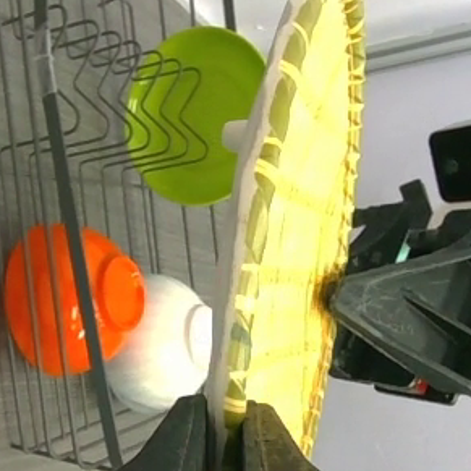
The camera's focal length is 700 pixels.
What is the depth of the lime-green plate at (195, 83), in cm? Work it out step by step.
Real span ≈ 14.7 cm
Edges: (164, 196), (212, 27)
Apparent span = √((212 - 164)² + (196 - 27)²) = 176 px
Depth = focal length · real span / apparent span = 700 · 14.7 / 176 = 58.5 cm
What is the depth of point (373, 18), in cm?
89.4
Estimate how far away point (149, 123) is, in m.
0.624
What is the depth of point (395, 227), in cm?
36.3
